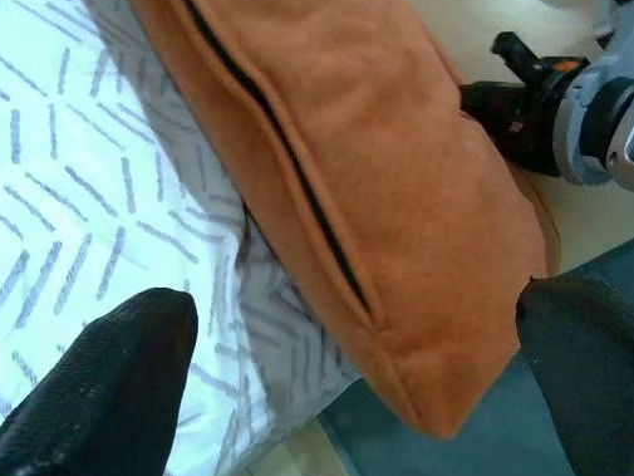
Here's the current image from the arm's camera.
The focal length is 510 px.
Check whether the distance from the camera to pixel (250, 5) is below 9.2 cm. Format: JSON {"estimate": false}
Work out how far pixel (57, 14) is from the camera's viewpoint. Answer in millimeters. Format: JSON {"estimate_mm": 277}
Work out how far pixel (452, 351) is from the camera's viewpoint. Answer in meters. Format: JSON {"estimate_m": 0.210}
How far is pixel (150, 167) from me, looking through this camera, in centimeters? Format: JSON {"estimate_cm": 26.6}
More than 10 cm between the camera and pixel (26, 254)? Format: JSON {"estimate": true}
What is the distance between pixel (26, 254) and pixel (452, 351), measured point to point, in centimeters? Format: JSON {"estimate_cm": 17.8}
